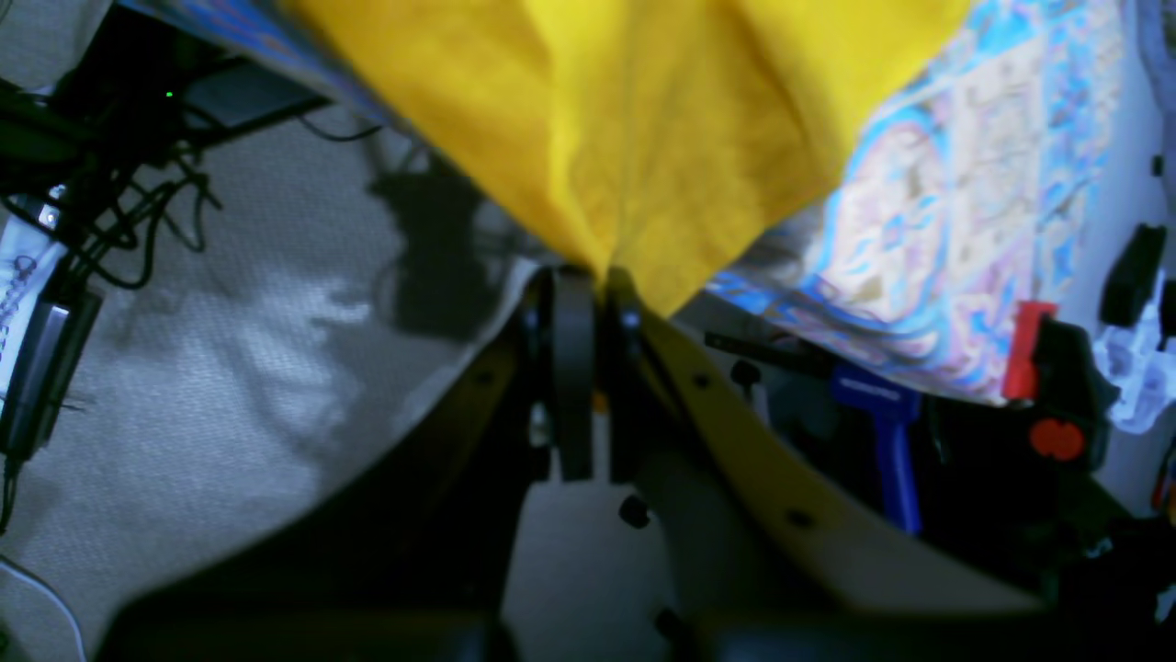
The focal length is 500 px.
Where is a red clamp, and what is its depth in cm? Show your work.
Location: (1024, 350)
Edge pixels: (1020, 399), (1038, 301)
Size in pixels = √((1038 - 1020)² + (399 - 301)²) = 100 px
Actual size ≈ 5.5 cm
Depth = focal length × actual size / size in pixels = 500 × 5.5 / 100 = 27.5 cm
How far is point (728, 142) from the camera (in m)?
0.12
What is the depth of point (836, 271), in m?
0.18
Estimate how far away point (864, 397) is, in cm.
36.2
